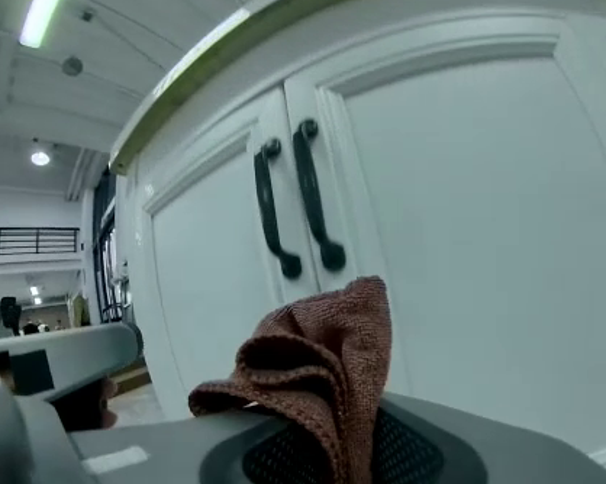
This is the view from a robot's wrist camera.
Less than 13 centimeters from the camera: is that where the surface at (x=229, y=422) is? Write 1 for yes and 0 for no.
1
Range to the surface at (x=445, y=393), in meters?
Roughly 0.106 meters.
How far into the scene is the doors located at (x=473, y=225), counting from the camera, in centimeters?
Roughly 11.4 centimeters.
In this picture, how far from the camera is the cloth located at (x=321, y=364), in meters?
Roughly 0.074 meters.
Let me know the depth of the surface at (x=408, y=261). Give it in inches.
Roughly 5.2 inches.
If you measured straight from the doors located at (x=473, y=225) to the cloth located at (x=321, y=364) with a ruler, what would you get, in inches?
Roughly 4.9 inches.
